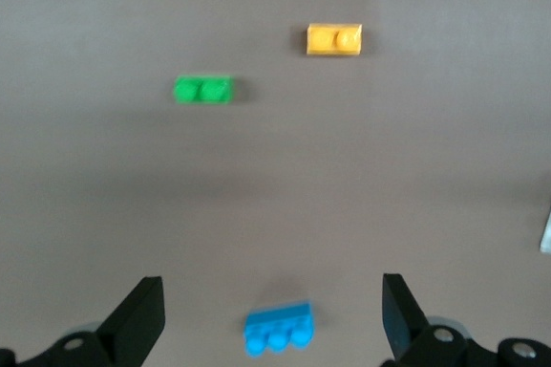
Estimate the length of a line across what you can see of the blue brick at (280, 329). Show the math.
Actual size ~ 9.9 cm
Edge pixels: (243, 336), (314, 323)
Size in pixels = sqrt((314 - 243)**2 + (336 - 323)**2) = 72 px
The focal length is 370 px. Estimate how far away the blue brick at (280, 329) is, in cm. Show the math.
Depth = focal length * actual size / size in pixels = 370 * 9.9 / 72 = 50.9 cm
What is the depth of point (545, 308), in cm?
54.2
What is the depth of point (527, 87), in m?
0.48
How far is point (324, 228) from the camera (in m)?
0.52
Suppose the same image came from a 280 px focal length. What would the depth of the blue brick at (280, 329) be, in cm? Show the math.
Depth = focal length * actual size / size in pixels = 280 * 9.9 / 72 = 38.5 cm
